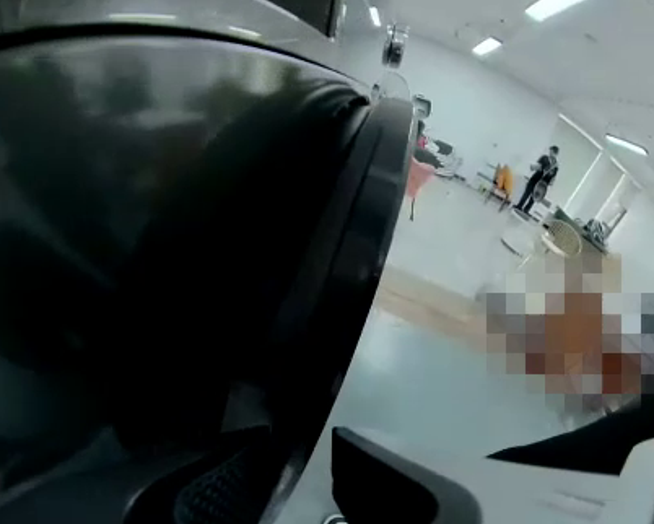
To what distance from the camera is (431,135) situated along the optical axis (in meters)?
4.916

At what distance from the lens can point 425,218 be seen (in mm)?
2692

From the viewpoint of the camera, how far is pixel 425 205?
9.879 ft

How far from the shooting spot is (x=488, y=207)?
4.100 m

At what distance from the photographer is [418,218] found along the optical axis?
8.644 ft

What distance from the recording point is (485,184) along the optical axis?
4836 mm

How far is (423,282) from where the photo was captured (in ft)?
5.686

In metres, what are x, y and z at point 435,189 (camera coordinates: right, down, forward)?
(1.674, -1.158, 3.783)

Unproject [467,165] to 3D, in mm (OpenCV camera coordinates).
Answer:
(2901, -2082, 4853)

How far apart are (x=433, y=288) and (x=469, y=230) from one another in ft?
5.447

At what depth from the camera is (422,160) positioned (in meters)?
4.870

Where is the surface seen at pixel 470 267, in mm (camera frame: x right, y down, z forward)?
(1327, 12, 2165)

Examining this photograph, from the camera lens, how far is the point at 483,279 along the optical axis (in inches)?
81.87

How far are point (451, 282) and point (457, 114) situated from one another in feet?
14.585
